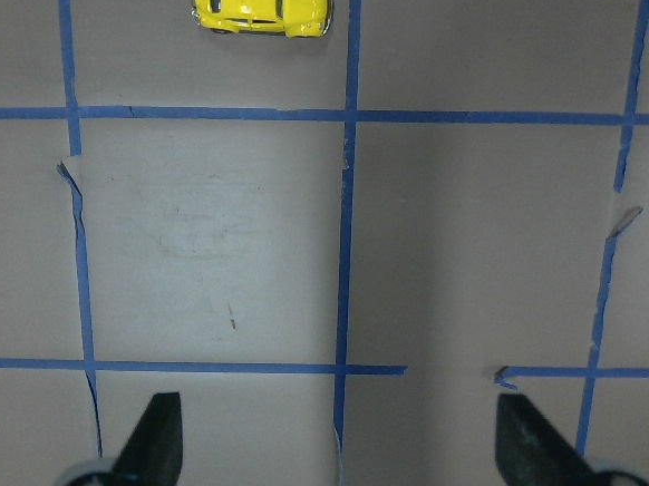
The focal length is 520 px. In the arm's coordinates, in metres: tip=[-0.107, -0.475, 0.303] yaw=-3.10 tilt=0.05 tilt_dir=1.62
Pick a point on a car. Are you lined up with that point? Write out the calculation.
Car: at (261, 3)
Where the gripper would land: (311, 229)
Error right in the image ≈ -0.037 m
Error up in the image ≈ 0.186 m
Image right, in the arm's axes = (cos(yaw), sin(yaw)) = (cos(-3.10), sin(-3.10)) = (-0.999, -0.042)
Image up, in the arm's axes = (-sin(yaw), cos(yaw)) = (0.042, -0.999)
Move = error right × image right + error up × image up = -0.037 × (-0.999, -0.042) + 0.186 × (0.042, -0.999) = (0.045, -0.184) m
New position = tip + move = (-0.107, -0.475) + (0.045, -0.184) = (-0.062, -0.659) m
Distance to move = √(0.045² + (-0.184)²) = 0.189 m
Lined up (within 0.02 m)? 0.189 ≥ 0.02, so no
